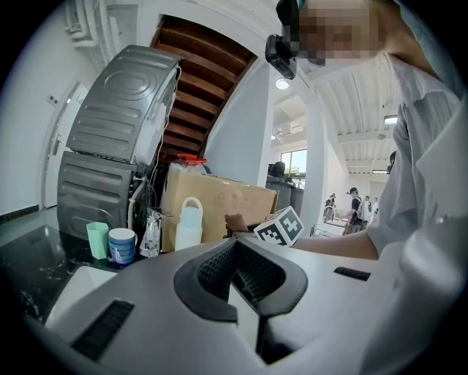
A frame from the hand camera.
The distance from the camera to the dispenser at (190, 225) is 12.3 inches.
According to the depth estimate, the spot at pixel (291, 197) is 53.1 inches from the camera.
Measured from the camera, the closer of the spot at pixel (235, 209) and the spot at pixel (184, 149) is the spot at pixel (235, 209).
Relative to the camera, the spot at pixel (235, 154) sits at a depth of 48.1 inches.
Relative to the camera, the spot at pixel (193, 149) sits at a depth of 83.3 inches.
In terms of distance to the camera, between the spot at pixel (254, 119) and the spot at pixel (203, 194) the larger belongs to the spot at pixel (254, 119).
